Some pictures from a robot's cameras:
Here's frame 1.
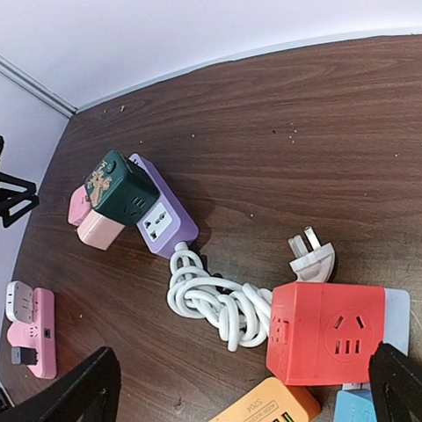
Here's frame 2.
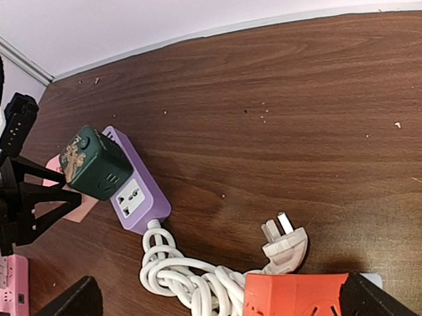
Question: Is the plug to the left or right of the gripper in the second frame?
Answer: right

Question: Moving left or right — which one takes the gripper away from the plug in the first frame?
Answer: left

